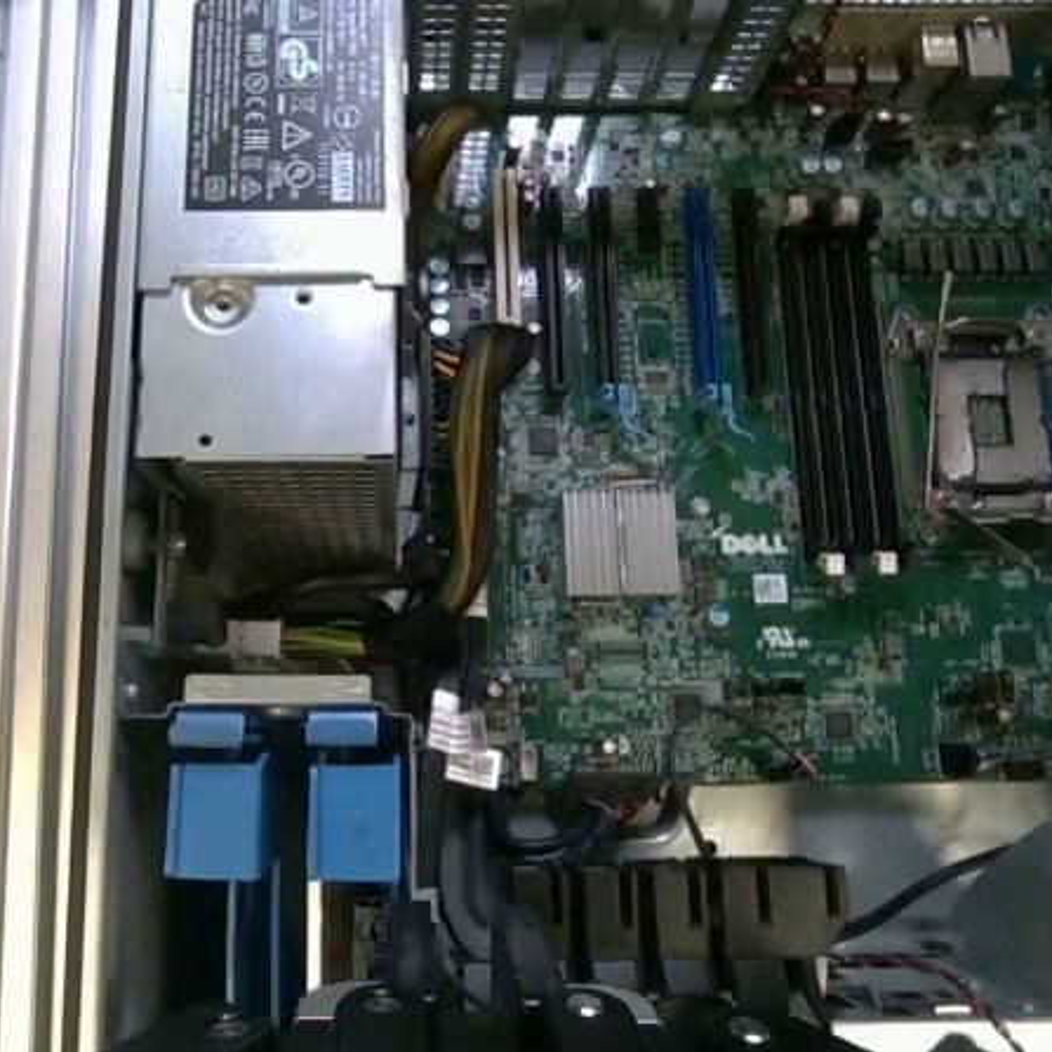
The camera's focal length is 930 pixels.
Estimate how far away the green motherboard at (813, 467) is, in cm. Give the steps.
Physical size ≈ 26.2 cm
Endpoints: (810, 145), (816, 776)
Size in pixels = √((816 - 810)² + (776 - 145)²) = 631 px
Depth = focal length × physical size / size in pixels = 930 × 26.2 / 631 = 38.6 cm
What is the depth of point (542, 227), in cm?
38.0
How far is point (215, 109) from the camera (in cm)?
23.3
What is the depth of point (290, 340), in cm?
22.3
